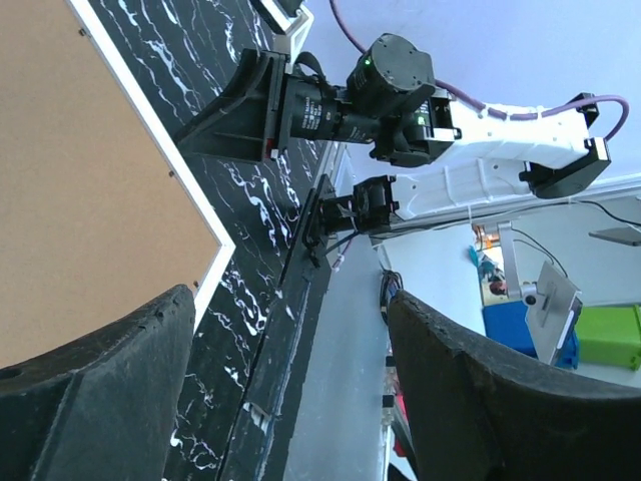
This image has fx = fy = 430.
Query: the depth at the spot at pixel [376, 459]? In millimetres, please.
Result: I'd say 873mm.
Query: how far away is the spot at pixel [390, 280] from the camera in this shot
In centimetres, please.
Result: It's roughly 114.3cm from the lens.
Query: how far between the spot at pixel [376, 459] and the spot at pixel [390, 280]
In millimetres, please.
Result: About 438mm apart.
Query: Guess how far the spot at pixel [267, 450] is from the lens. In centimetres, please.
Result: The camera is 50.0cm from the spot at pixel [267, 450].
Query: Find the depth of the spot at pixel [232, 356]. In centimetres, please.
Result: It's about 46.6cm away.
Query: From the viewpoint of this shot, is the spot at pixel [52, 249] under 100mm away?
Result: No.
